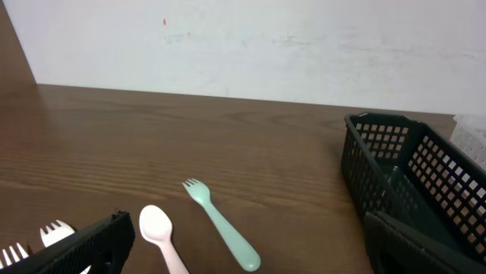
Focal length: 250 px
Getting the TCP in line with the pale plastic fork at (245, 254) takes 0.1 cm to the right and 15.1 cm down.
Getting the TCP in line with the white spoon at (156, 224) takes 10.1 cm to the left and 14.0 cm down.
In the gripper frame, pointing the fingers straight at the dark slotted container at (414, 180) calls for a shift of 25.3 cm to the right and 14.6 cm down.
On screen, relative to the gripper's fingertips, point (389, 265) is lower.
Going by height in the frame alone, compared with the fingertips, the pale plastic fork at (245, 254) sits lower.
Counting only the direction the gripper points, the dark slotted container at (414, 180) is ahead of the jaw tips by 23.1 cm.
